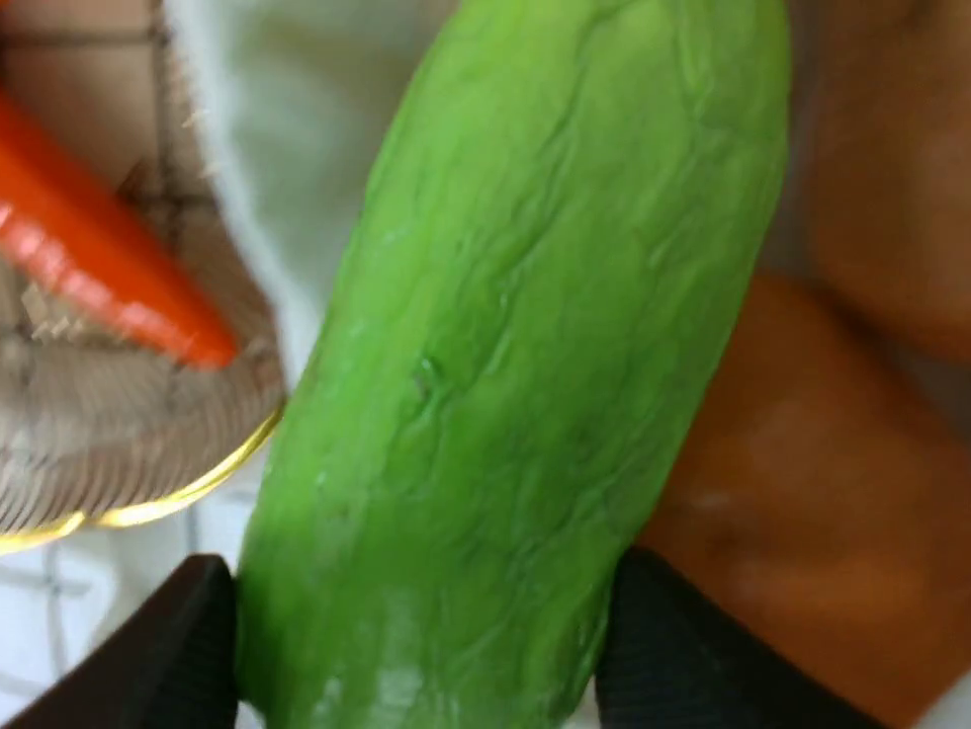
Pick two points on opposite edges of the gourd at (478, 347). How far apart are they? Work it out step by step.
Real size ≈ 4.0 cm
Edge pixels: (333, 295), (690, 424)
Size in the image = √((690 - 333)² + (424 - 295)²) = 380 px
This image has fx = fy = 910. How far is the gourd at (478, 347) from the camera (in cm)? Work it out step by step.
Distance from the camera = focal length · real size / size in the image = 910 · 4.0 / 380 = 9.6 cm
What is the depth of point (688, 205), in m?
0.087
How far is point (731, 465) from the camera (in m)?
0.149
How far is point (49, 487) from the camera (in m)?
0.251
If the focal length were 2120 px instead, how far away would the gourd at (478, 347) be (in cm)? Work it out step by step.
Distance from the camera = focal length · real size / size in the image = 2120 · 4.0 / 380 = 22.3 cm
